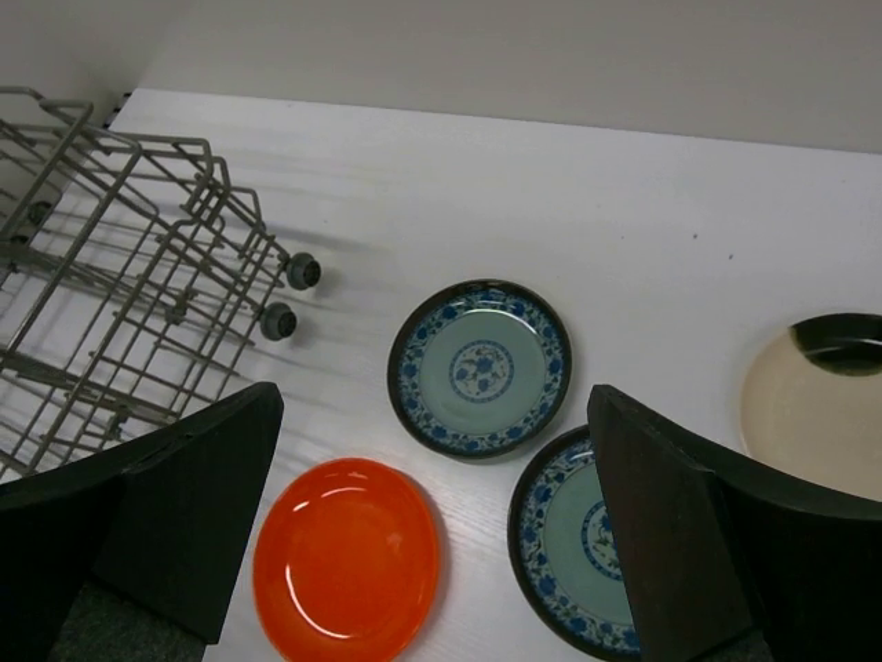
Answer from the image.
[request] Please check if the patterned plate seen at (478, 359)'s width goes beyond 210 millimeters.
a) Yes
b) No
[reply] b
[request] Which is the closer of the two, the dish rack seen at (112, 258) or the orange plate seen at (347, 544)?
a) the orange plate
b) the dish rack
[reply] a
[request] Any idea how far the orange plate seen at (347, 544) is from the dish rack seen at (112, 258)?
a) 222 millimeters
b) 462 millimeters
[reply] b
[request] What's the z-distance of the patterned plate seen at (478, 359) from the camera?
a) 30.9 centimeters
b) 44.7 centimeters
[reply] b
